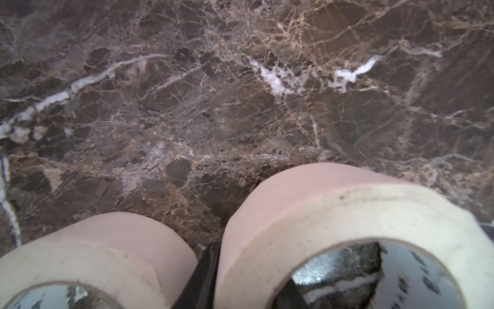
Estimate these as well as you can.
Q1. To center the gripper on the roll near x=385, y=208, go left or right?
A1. right

